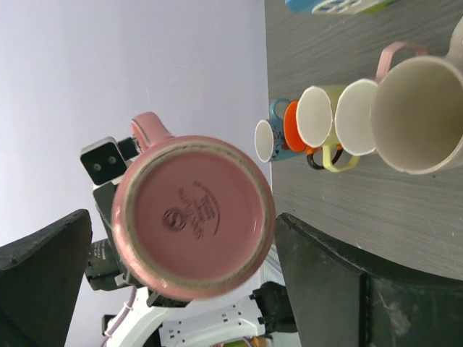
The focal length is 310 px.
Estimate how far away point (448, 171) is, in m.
0.364
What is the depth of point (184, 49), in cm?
81.0
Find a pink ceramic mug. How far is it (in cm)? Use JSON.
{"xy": [193, 212], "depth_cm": 15.3}
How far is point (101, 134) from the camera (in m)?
0.797
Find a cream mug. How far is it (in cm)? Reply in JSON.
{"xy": [434, 113], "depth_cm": 29.0}
